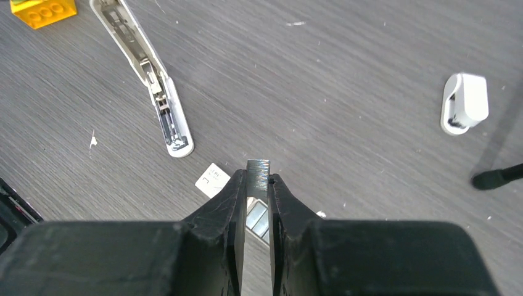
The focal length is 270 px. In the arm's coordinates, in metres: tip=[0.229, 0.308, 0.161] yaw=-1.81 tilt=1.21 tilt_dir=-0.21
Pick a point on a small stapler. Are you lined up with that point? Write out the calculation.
Small stapler: pixel (465, 103)
Spot straight below the gripper: (257, 178)
Offset right in the picture ≈ 0.198 m
Offset up in the picture ≈ 0.098 m
Picture right, in the arm's axes = (cos(yaw), sin(yaw)) = (cos(-1.81), sin(-1.81)) = (-0.237, -0.972)
Picture up, in the arm's axes = (-sin(yaw), cos(yaw)) = (0.972, -0.237)
Move = offset right × picture right + offset up × picture up = 0.198 × (-0.237, -0.972) + 0.098 × (0.972, -0.237) = (0.048, -0.216) m
Goal = tip + move = (0.229, 0.308) + (0.048, -0.216) = (0.277, 0.092) m
Length of the move = √(0.048² + (-0.216)²) = 0.221 m
Lined up (within 0.02 m)? 0.221 ≥ 0.02, so no
